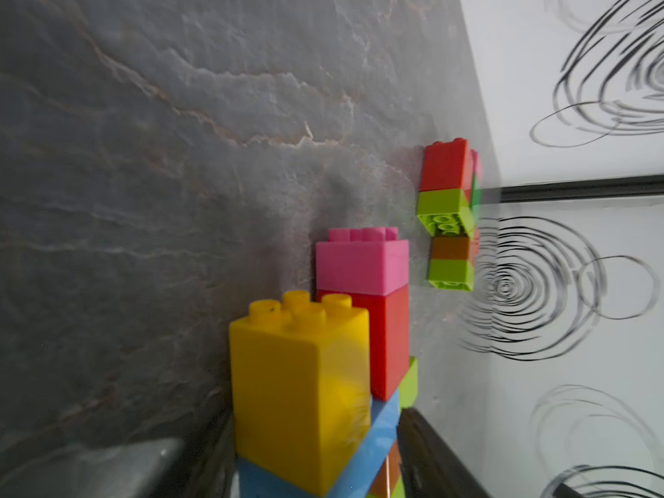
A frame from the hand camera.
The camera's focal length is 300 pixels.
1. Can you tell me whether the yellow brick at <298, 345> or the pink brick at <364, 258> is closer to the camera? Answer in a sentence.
Between the yellow brick at <298, 345> and the pink brick at <364, 258>, the one closer to the camera is the yellow brick.
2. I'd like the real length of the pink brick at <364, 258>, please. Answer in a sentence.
The longest visible dimension of the pink brick at <364, 258> is 3.9 centimetres.
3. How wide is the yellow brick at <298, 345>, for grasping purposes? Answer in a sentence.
To fit around the yellow brick at <298, 345>, the fingers should spread 4.1 centimetres.
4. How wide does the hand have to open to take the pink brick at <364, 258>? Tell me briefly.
The pink brick at <364, 258> has a width of 2.4 centimetres.
